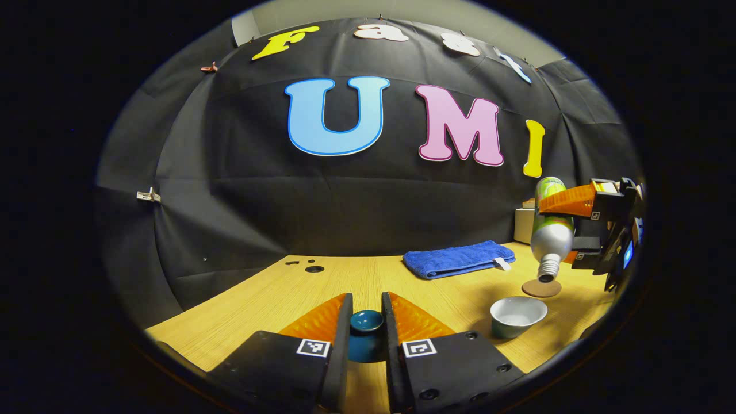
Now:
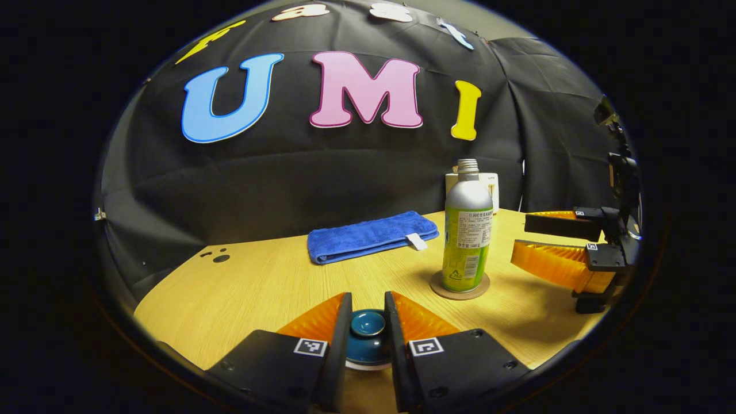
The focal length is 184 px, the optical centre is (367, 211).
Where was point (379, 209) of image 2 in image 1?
[464, 237]
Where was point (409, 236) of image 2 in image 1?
[496, 259]
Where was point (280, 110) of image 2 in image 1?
[392, 137]
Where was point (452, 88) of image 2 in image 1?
[523, 127]
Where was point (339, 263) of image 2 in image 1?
[444, 279]
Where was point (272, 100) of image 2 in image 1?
[385, 126]
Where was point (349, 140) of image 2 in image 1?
[448, 173]
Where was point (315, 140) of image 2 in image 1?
[421, 170]
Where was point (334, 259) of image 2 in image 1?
[440, 275]
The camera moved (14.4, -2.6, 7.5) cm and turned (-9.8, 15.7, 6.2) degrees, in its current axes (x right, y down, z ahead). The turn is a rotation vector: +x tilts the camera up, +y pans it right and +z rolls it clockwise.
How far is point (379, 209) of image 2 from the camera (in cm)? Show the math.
In image 1: (464, 237)
Lens distortion: too large to triangulate
Estimated depth ≈ 63.4 cm
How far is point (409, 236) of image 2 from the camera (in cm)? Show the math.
In image 1: (496, 259)
Lens distortion: too large to triangulate
Estimated depth ≈ 44.1 cm
